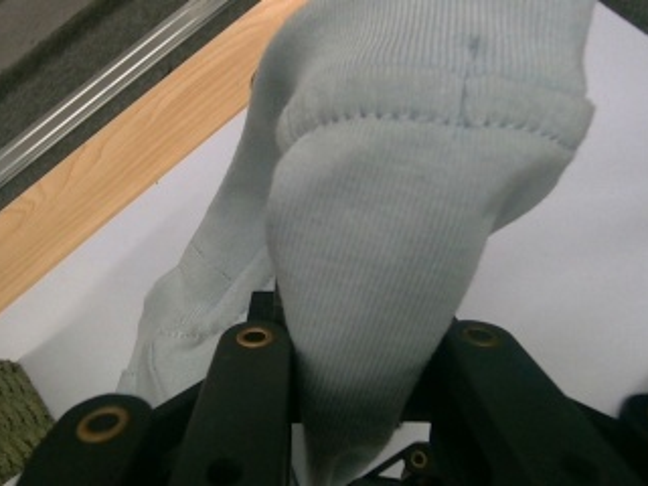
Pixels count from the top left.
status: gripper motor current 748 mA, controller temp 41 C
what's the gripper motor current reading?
The gripper motor current is 748 mA.
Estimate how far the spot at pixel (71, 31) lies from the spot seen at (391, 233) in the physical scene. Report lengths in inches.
Roughly 55.7 inches
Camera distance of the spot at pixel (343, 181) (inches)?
Roughly 2.8 inches
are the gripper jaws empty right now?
No, there's ribbed fabric between the jaws.
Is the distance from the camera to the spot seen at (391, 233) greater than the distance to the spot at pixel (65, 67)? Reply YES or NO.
NO
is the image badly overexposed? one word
No
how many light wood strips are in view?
There is one light wood strip.
